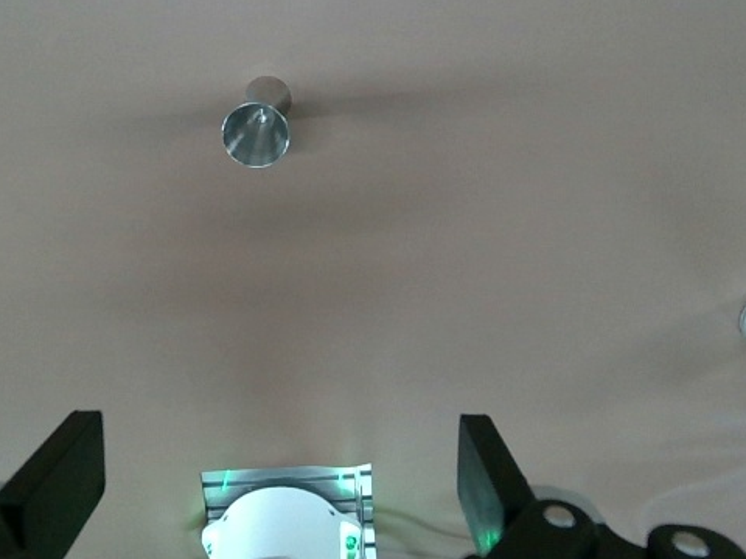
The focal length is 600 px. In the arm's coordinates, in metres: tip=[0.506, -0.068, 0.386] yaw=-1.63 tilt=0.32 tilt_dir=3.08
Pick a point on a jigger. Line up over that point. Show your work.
Jigger: pixel (255, 126)
Spot straight below the gripper: (309, 87)
Gap right in the picture: about -0.037 m
Gap up in the picture: about -0.002 m
Picture right, in the arm's axes = (cos(yaw), sin(yaw)) = (cos(-1.63), sin(-1.63)) = (-0.059, -0.998)
Picture up, in the arm's axes = (-sin(yaw), cos(yaw)) = (0.998, -0.059)
Move = gap right * picture right + gap up * picture up = -0.037 * (-0.059, -0.998) + (-0.002) * (0.998, -0.059) = (0.000, 0.037) m
Target = tip + move = (0.506, -0.068) + (0.000, 0.037) = (0.506, -0.031) m
Length of the move = sqrt(0.000^2 + 0.037^2) = 0.037 m
Already lined up (within 0.02 m)? 0.037 >= 0.02, so no
